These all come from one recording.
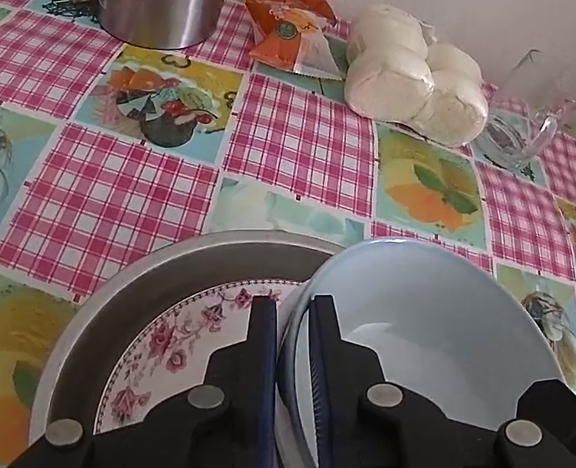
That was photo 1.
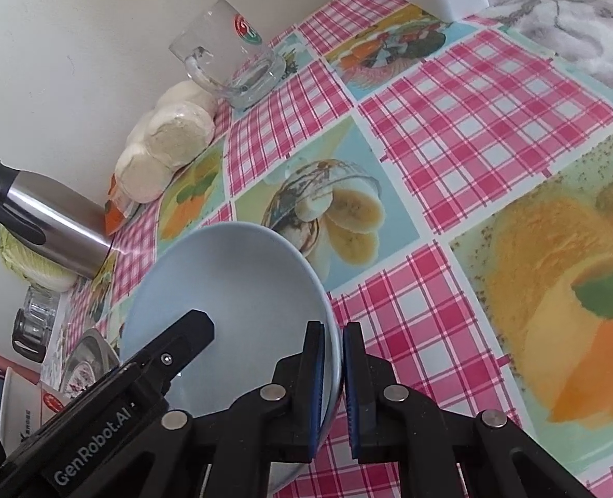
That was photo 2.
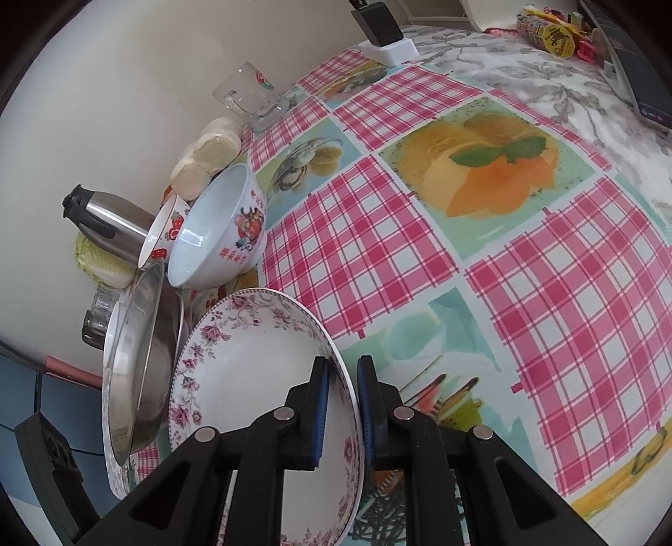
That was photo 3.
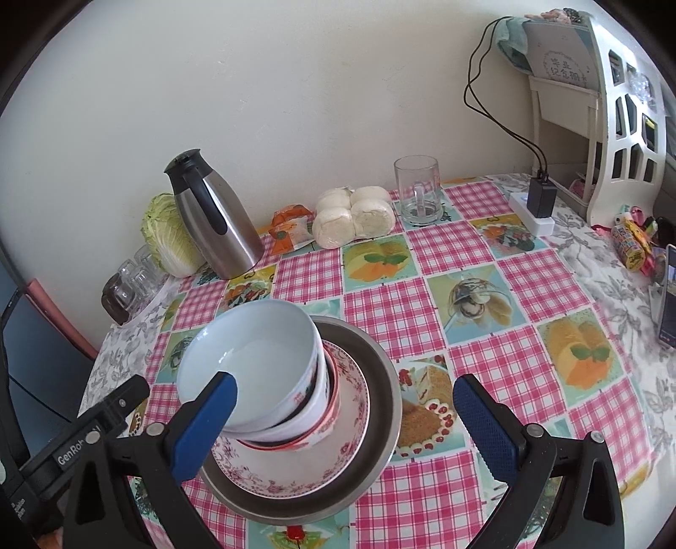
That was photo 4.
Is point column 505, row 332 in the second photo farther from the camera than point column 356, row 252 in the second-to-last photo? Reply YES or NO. NO.
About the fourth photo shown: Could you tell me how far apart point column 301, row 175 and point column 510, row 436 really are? Roughly 62.0 cm.
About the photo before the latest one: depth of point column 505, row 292 Roughly 10.0 cm.
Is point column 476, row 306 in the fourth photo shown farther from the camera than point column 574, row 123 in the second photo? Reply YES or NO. YES.
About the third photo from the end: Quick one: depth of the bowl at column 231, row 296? Roughly 15.4 cm.
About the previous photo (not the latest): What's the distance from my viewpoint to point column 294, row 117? Roughly 28.3 cm.
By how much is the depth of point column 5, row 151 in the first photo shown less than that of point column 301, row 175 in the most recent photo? 29.3 cm.
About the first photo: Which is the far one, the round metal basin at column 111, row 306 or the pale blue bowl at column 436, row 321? The round metal basin.
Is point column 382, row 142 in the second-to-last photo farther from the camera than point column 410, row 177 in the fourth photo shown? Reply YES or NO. NO.
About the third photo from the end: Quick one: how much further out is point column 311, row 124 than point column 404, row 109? Roughly 4.8 cm.
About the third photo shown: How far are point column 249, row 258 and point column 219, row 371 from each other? Roughly 8.8 cm.
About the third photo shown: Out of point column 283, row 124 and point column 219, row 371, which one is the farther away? Point column 283, row 124.
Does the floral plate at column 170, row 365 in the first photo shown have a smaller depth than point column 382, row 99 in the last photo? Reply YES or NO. YES.
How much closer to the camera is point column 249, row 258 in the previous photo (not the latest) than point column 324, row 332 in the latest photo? 11.0 cm.
